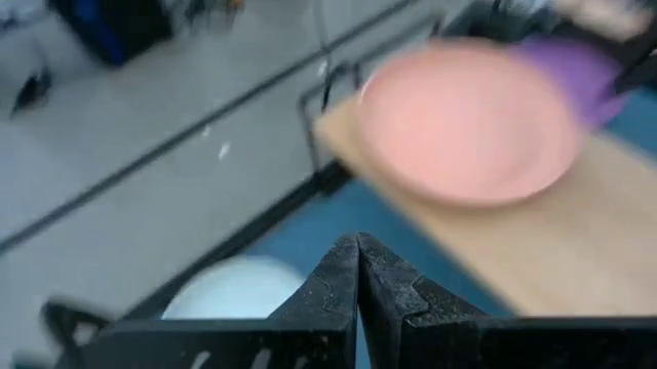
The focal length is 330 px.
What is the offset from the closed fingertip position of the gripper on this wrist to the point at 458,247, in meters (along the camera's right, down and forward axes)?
(0.093, 0.030, 0.160)

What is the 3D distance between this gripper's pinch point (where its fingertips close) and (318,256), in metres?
0.320

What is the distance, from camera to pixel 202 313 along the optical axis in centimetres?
38.6

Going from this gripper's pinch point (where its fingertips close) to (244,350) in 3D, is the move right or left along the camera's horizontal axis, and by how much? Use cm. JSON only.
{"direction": "left", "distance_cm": 1.9}

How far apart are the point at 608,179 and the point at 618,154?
0.102ft

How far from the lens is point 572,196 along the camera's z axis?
279mm

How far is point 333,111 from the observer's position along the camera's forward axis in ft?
1.160

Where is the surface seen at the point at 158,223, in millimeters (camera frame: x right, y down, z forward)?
(-714, 155, 1368)

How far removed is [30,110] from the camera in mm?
1773

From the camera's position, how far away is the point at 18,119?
174.7 centimetres

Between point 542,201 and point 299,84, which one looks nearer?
point 542,201

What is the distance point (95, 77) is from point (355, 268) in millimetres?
2322

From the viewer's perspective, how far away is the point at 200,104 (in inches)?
67.37

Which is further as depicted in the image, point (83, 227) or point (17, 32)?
point (17, 32)

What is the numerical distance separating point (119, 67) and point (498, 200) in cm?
221.9

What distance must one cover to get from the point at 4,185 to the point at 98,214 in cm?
55.4

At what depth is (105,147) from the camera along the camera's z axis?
1602 mm

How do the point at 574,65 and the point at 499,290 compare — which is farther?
the point at 574,65

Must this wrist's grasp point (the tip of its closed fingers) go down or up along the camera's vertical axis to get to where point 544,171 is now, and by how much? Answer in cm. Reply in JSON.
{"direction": "up", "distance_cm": 3.2}

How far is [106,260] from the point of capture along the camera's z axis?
1309 millimetres

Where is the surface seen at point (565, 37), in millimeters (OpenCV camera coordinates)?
(419, -267, 587)

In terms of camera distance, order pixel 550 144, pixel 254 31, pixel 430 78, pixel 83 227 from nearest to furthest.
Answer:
pixel 550 144
pixel 430 78
pixel 83 227
pixel 254 31

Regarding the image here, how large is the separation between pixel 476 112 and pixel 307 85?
1478 millimetres

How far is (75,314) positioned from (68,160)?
5.149ft

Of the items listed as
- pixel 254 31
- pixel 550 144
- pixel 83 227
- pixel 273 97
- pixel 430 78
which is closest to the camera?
pixel 550 144

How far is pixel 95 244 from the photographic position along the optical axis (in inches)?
53.05

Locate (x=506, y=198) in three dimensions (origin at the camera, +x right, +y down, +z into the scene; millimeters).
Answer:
(146, 10, 274)
